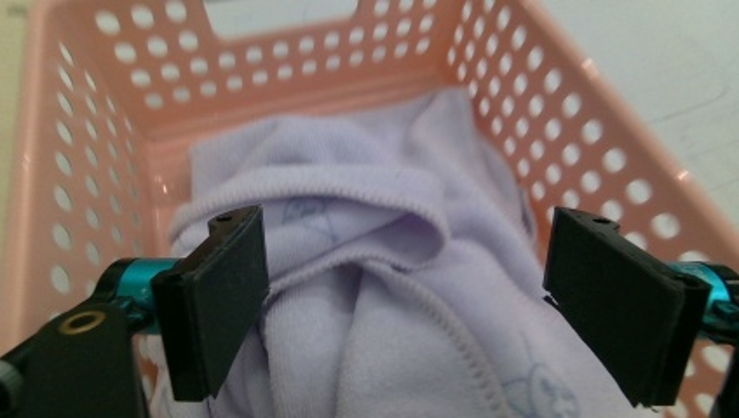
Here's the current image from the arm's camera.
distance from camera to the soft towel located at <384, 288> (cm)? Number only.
16.0

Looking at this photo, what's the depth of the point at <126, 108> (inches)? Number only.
8.7

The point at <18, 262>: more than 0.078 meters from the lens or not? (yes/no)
Yes.

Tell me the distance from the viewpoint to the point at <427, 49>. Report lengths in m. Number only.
0.254

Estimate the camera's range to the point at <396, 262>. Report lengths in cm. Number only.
16.2

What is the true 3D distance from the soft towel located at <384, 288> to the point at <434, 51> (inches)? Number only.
6.9

